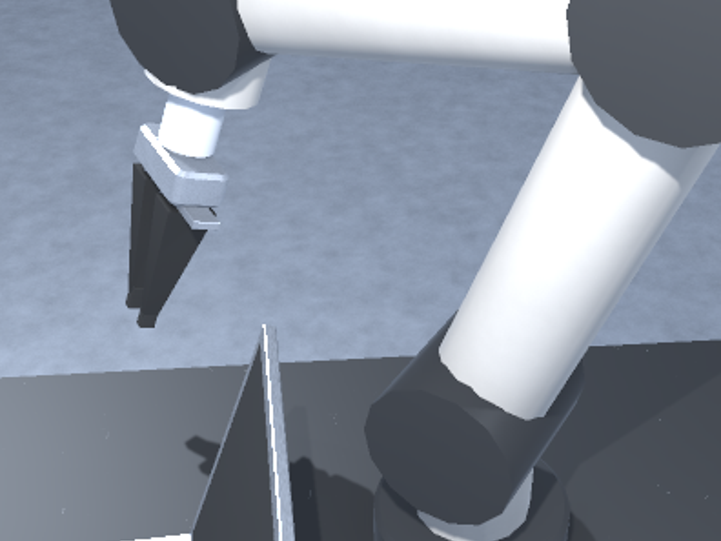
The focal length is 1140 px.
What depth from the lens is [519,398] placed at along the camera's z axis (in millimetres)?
684

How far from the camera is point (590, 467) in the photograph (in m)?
0.876

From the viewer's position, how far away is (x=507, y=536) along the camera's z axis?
0.777 meters

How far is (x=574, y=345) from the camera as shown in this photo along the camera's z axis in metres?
0.652

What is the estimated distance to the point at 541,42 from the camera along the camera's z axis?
0.566 meters

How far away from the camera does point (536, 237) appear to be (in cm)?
60.9

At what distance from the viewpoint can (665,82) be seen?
0.500 metres

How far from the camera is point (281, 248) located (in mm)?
2630

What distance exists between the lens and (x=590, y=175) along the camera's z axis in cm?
56.8
